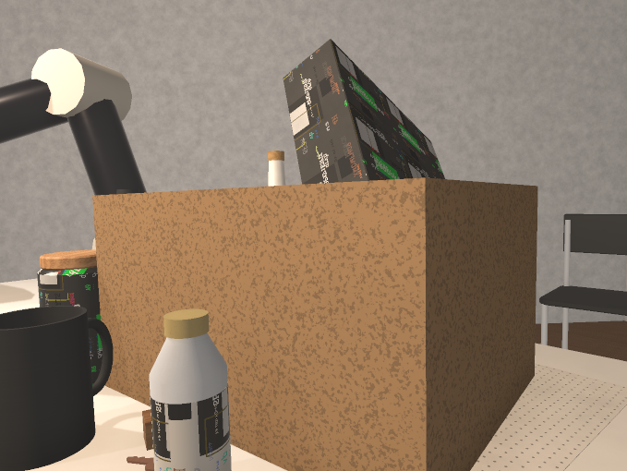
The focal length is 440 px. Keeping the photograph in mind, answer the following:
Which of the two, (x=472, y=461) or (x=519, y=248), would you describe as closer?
(x=472, y=461)

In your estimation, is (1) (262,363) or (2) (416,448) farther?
(1) (262,363)

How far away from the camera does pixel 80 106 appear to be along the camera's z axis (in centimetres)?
75.3

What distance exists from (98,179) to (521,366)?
2.308 ft

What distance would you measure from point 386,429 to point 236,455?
0.492 feet

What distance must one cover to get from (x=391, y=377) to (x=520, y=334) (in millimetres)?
233

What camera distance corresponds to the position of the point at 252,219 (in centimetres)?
34.4

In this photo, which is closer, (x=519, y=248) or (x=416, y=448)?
(x=416, y=448)

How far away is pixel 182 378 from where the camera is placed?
29.1 cm

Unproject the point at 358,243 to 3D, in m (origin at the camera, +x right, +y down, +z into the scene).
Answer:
(0.029, 0.005, 0.284)

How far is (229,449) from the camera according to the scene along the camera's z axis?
319 mm

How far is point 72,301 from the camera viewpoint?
502 millimetres

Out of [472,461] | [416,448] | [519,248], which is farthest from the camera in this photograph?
[519,248]

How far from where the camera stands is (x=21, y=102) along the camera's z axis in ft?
2.442

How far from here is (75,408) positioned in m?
0.379

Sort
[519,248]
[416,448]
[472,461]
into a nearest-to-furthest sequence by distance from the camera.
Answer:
[416,448] < [472,461] < [519,248]

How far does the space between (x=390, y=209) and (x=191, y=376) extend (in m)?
0.170

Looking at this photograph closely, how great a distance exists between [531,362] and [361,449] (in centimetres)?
28.7

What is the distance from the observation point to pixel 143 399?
46.7 centimetres

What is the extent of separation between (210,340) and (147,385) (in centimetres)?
19.4

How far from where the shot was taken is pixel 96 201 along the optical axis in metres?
0.497

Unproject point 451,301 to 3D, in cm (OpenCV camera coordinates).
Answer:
(9.2, 4.4, 28.9)

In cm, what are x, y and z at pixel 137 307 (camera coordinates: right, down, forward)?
(-18.2, 7.5, 46.1)
